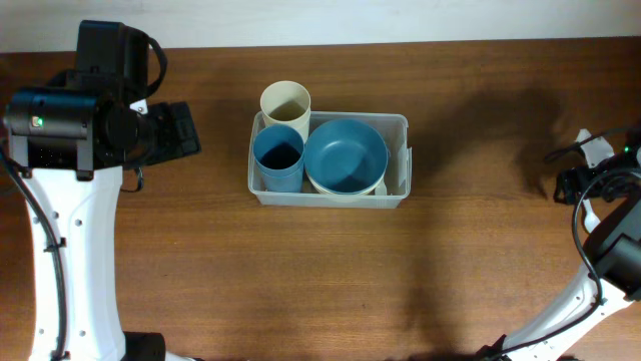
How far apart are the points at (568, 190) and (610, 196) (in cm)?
7.1
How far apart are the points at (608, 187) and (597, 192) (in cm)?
2.3
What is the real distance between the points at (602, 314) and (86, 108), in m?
0.637
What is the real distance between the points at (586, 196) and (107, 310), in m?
0.811
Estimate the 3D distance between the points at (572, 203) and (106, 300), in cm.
81.2
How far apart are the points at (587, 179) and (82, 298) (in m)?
0.848
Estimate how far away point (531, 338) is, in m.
0.649
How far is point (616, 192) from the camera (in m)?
0.842
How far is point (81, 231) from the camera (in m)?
0.364
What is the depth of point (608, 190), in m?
0.832
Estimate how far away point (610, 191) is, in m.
0.833
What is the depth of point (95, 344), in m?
0.379
